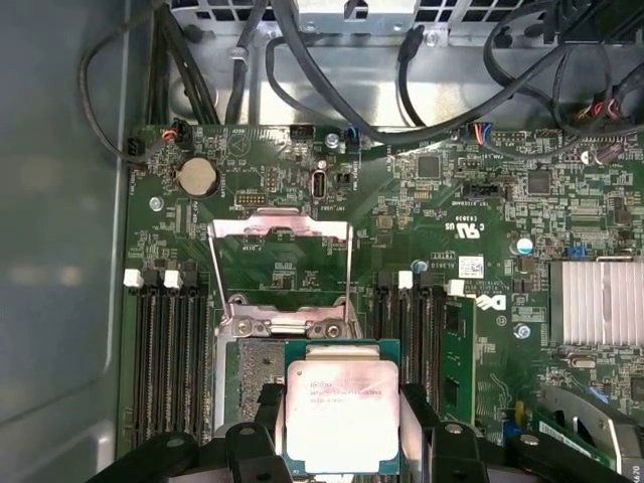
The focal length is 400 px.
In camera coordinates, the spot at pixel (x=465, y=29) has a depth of 228 millimetres.
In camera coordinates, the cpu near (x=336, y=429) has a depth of 148 millimetres.
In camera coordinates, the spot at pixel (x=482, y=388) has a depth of 204 millimetres.
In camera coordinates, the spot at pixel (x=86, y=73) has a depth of 178 millimetres.
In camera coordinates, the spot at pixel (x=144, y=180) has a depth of 217 millimetres.
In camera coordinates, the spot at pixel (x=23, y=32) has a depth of 145 millimetres.
